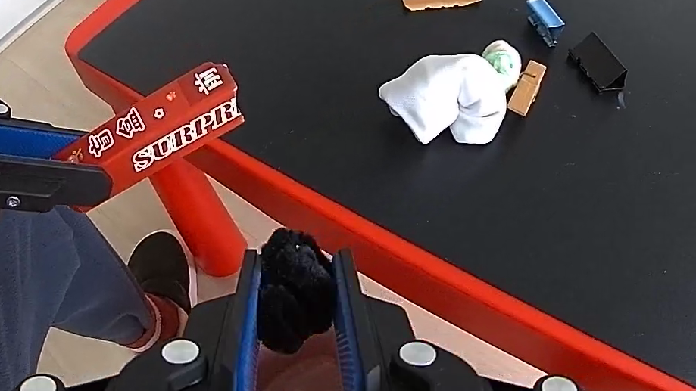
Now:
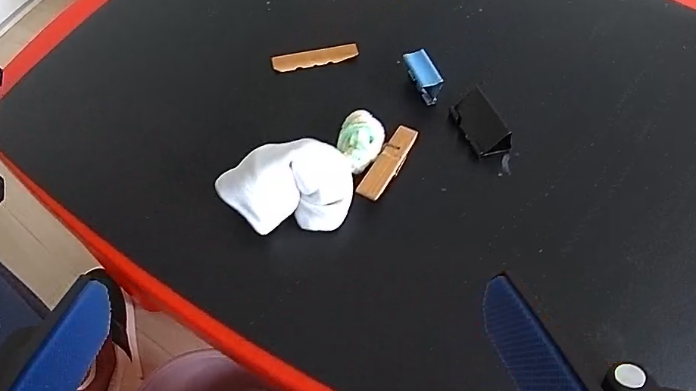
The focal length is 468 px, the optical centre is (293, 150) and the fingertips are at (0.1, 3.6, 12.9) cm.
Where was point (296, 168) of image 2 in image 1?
[467, 74]
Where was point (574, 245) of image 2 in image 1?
[682, 173]
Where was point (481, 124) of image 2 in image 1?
[599, 63]
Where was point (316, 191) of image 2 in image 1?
[477, 102]
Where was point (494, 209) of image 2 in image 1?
[614, 135]
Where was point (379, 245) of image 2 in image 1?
[525, 159]
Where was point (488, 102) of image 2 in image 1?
[605, 45]
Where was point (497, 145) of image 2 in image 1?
[613, 82]
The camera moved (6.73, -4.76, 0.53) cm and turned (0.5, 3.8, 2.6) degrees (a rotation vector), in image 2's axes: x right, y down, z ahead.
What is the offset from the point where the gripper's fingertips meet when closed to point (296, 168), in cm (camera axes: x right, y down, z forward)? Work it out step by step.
Same point in image 1: (467, 74)
Lens distortion: small
Corrected for the turn = (467, 74) rotated by (-0.5, -3.8, -2.6) degrees = (429, 73)
Parallax in x = 429 - 296 = 133 px
Pixels from centre = 429 - 293 = 136 px
Depth = (focal length * move right - pixels from centre * move ahead) / parallax = (468 * 6.73 - 136 * 0.53) / 133 = (3149.64 - 72.08) / 133 = 3077.56 / 133 = 23.1 cm
Right of the camera = (x - centre x) * depth / focal length = (296 - 293) * 23.1 / 468 = 0.1 cm
Down from the camera = (y - centre y) * depth / focal length = (168 - 150) * 23.1 / 468 = 0.9 cm
Offset = (right, down, depth) - fingertips = (0.1, 0.9, 23.1) - (0.1, 3.6, 12.9) = (0.0, -2.7, 10.2) cm
Would closing now pinch that exact spot? no
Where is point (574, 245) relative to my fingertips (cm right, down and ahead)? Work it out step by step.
Same point in image 1: (682, 173)
Lens distortion: too large to triangulate
Depth: about 21.7 cm
Right of the camera: about 15.2 cm
Down from the camera: about 5.1 cm
Offset = (right, down, depth) - fingertips = (15.2, 5.1, 21.7) - (0.1, 3.6, 12.9) = (15.1, 1.5, 8.8) cm
Would closing now pinch that exact spot? no
